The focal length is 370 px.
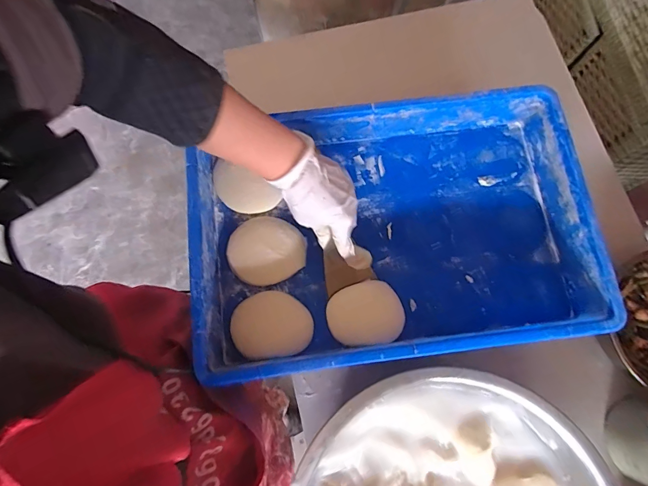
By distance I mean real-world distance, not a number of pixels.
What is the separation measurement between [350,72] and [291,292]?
19.40 inches

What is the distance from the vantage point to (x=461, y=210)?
0.500 metres

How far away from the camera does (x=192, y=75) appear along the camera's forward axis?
28.4 centimetres

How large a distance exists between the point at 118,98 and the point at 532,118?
0.497 meters

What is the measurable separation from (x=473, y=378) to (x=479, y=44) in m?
0.636

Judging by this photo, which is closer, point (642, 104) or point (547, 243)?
point (547, 243)

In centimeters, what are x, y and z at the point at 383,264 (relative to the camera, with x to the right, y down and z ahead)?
(7.9, 2.8, 48.6)

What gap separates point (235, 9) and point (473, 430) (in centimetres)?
179.2

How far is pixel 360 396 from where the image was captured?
1.422ft

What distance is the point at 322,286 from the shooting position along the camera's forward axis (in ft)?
1.566

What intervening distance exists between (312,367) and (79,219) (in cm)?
140.5

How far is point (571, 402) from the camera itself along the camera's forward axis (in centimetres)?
57.4

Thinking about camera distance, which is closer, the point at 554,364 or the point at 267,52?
the point at 554,364

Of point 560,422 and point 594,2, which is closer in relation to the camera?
point 560,422

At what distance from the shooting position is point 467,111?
0.487 metres

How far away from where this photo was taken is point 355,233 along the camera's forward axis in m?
0.493

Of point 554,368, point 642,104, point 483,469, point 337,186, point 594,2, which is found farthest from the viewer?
point 594,2

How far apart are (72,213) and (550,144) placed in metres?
1.576

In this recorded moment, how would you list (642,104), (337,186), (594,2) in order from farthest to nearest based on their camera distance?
(594,2), (642,104), (337,186)

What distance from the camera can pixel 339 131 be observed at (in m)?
0.493

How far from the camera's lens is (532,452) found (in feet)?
1.528

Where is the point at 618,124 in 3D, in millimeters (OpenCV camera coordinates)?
(703, -283, 880)

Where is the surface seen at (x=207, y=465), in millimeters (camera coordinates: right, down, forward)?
(-116, 222, 368)
